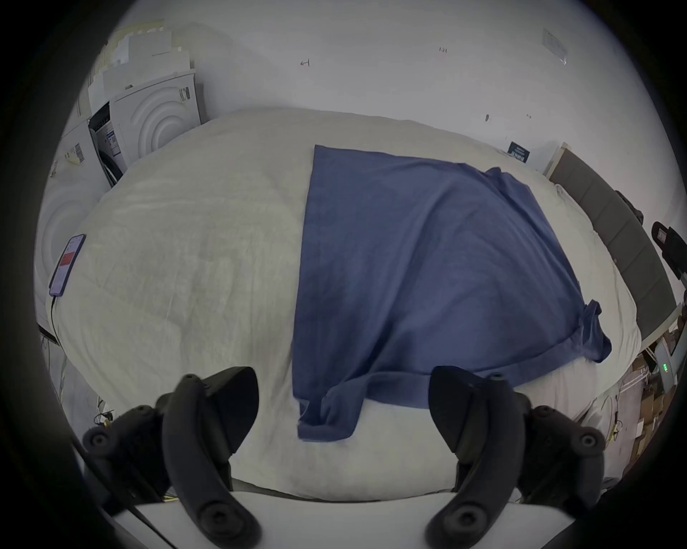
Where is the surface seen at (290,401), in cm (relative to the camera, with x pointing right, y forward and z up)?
(-4.3, 13.9, -10.1)

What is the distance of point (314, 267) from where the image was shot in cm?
21.1

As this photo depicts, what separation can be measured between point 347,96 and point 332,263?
3.393ft

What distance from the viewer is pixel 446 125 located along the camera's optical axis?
79.6 cm

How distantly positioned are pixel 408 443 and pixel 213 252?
0.282 meters

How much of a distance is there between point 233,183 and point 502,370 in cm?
46.2

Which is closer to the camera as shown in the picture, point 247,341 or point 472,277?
point 247,341

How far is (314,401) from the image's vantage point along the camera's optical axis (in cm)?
14.0

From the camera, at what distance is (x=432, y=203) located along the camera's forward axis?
0.976ft

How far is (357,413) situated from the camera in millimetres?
136

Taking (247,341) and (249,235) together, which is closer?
(247,341)

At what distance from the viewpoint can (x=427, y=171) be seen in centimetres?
36.8

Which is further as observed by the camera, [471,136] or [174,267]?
[471,136]

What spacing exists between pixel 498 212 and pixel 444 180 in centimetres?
13.4

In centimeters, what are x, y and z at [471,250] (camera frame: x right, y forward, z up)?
(18.4, 25.5, 3.6)

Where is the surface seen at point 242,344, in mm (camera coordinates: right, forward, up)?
(-90, 160, -62)

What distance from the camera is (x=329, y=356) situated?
6.36 inches

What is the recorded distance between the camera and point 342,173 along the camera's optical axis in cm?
32.9

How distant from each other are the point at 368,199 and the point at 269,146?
0.301 metres

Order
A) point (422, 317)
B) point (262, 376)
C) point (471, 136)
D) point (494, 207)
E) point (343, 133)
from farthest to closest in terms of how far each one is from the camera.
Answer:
point (471, 136) > point (343, 133) > point (494, 207) > point (422, 317) > point (262, 376)

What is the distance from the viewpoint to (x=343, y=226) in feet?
0.822

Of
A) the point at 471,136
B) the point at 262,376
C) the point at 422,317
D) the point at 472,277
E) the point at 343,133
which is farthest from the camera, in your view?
the point at 471,136

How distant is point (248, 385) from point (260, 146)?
496 mm
